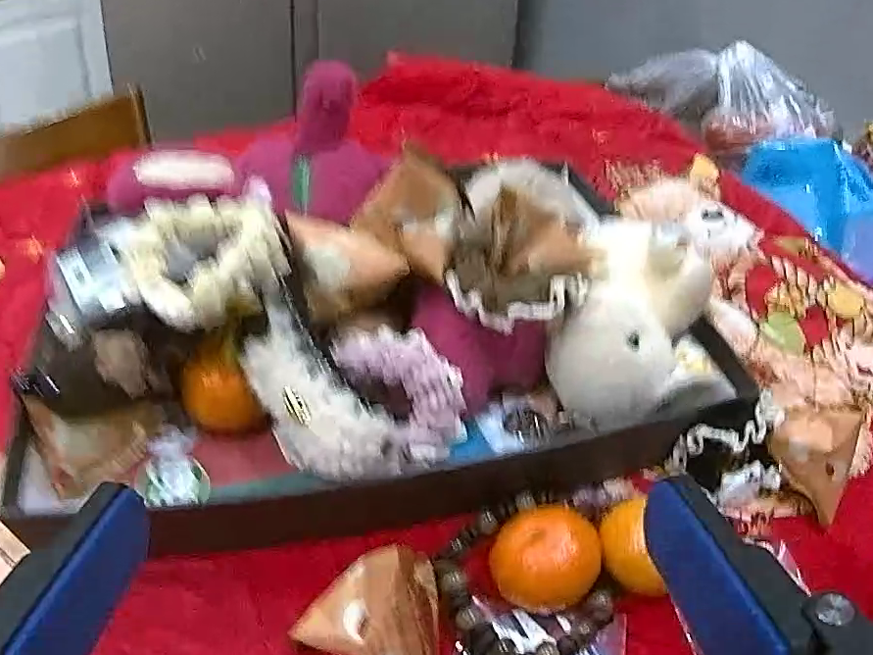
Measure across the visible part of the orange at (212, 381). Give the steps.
Real span ≈ 3.9 cm
Edge pixels: (199, 345), (232, 436)
Span in pixels = √((232 - 199)² + (436 - 345)²) = 97 px
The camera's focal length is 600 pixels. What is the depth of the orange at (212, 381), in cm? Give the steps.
Depth = focal length · real span / span in pixels = 600 · 3.9 / 97 = 24.1 cm
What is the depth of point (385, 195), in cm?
25.0
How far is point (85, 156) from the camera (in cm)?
52.5
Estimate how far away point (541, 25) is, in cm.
124.2
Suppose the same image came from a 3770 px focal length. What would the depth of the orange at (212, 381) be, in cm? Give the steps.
Depth = focal length · real span / span in pixels = 3770 · 3.9 / 97 = 151.6 cm
